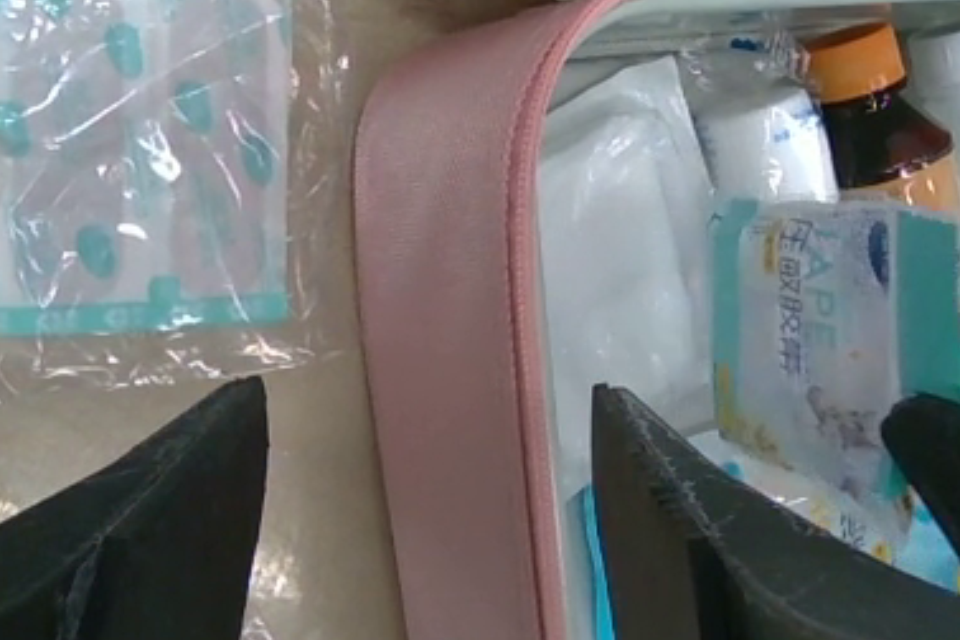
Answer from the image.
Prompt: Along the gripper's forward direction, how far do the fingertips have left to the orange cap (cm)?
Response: 14.3 centimetres.

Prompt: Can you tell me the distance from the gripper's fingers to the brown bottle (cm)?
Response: 19.0 centimetres.

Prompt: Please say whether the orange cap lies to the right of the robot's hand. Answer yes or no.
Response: Yes.

